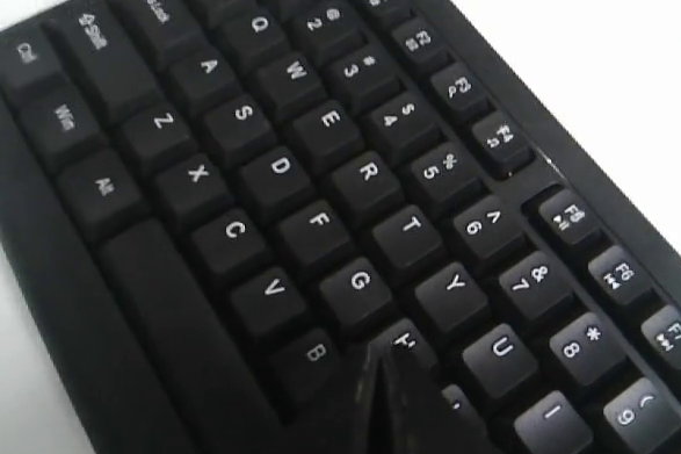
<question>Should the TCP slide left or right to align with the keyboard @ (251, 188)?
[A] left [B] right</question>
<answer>A</answer>
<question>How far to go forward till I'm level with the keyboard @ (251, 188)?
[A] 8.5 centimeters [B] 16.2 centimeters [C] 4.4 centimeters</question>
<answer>C</answer>
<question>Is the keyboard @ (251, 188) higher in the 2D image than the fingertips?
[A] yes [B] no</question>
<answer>A</answer>
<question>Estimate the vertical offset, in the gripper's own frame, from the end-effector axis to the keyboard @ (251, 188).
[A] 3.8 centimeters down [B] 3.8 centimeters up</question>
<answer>B</answer>
